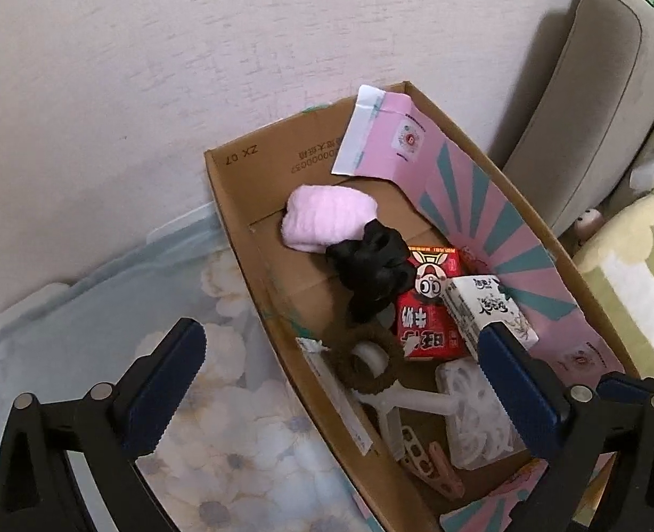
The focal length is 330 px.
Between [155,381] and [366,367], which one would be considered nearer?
[155,381]

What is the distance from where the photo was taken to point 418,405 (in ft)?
0.727

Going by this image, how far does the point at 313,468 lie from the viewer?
0.711 feet

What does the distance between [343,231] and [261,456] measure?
0.643 ft

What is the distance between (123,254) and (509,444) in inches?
15.18

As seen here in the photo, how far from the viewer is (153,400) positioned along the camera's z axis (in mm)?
72

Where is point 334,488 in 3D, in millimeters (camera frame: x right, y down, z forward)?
(4, 170, 208)

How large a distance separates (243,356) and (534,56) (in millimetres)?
537

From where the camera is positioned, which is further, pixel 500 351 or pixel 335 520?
pixel 335 520

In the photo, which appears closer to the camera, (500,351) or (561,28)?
(500,351)

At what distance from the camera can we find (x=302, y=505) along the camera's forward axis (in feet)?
0.664

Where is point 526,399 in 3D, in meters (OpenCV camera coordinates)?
(0.054, 0.038, 0.072)

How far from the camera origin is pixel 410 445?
0.731 feet

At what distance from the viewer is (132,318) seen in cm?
27.8

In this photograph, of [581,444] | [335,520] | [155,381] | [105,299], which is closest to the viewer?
[581,444]

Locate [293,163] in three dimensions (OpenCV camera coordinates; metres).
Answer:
(-0.031, -0.093, 0.288)

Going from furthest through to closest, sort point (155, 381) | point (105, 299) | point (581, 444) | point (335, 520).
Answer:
point (105, 299)
point (335, 520)
point (155, 381)
point (581, 444)

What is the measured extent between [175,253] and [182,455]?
0.191 metres

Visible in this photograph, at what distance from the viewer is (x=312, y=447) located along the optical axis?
225 mm

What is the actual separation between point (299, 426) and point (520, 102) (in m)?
0.537

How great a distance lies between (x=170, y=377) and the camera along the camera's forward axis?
83 millimetres

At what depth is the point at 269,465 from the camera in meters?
0.219

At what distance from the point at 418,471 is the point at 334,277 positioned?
183 millimetres
